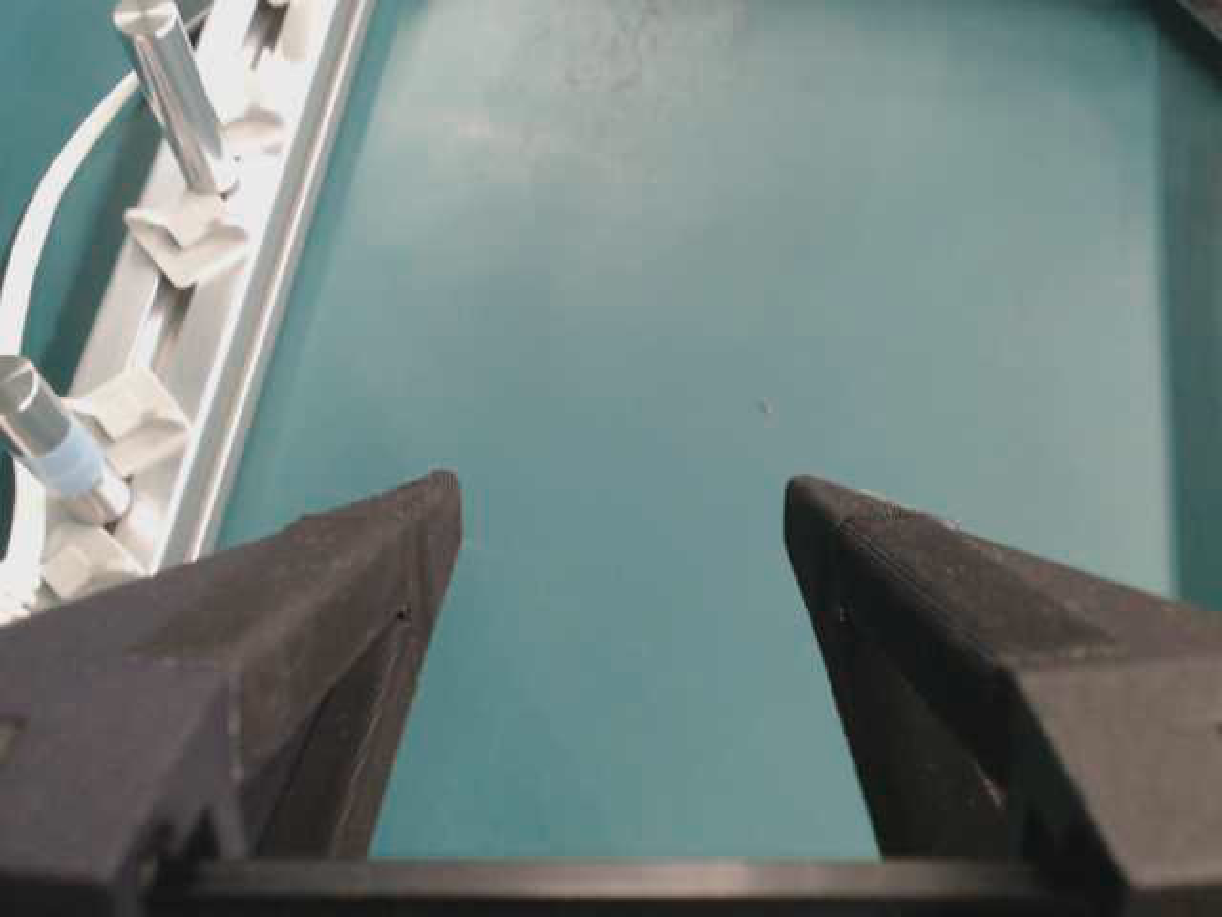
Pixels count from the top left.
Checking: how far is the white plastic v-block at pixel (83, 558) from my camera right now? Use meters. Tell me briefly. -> Estimated at 0.231 meters.
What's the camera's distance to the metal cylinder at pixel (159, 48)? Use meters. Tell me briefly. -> Its depth is about 0.229 meters.
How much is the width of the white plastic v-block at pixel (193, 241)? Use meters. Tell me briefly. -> My estimate is 0.019 meters.
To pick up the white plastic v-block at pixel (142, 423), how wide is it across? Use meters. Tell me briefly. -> Around 0.015 meters across.
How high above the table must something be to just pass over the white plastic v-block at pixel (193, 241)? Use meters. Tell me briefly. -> Its top is 0.037 meters up.
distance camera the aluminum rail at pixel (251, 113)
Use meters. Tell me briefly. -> Looks like 0.275 meters.
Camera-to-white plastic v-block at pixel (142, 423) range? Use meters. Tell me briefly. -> It's about 0.242 meters away.
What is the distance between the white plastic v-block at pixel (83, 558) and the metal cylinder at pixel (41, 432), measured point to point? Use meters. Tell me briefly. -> roughly 0.037 meters
